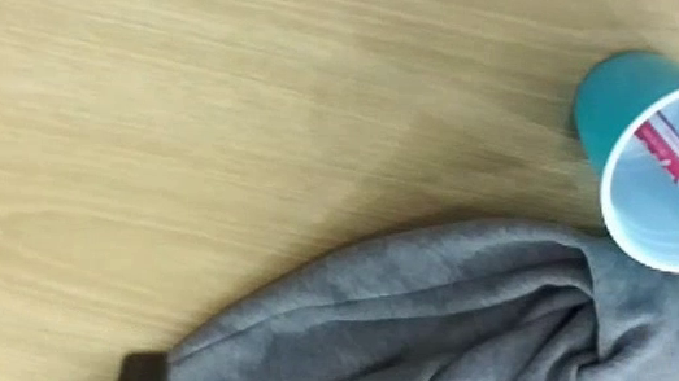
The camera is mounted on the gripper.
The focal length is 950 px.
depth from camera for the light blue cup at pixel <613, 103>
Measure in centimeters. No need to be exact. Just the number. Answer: 52
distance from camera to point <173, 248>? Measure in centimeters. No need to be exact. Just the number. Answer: 59
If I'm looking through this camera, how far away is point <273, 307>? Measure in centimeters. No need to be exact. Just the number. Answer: 60
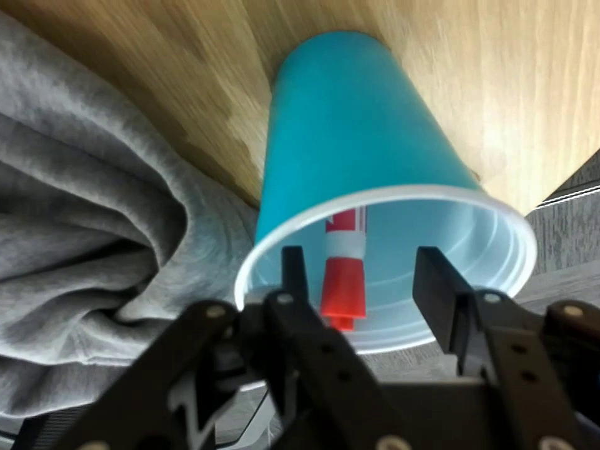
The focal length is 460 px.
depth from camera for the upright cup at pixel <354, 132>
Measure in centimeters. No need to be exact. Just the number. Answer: 14
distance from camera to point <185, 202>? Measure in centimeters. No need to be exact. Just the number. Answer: 17
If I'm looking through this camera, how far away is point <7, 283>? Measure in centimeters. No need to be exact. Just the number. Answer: 19
